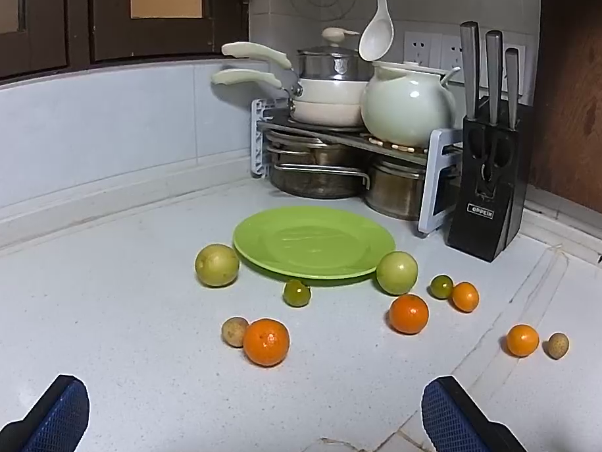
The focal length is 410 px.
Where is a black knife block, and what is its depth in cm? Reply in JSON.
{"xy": [495, 153], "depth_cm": 45.2}
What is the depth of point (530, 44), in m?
0.491
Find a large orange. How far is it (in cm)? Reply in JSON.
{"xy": [265, 344], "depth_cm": 33.8}
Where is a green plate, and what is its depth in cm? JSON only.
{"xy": [309, 242], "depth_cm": 56.3}
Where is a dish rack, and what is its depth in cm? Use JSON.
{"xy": [441, 159], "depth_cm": 53.0}
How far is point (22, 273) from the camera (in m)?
0.488
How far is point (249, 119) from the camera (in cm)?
80.4
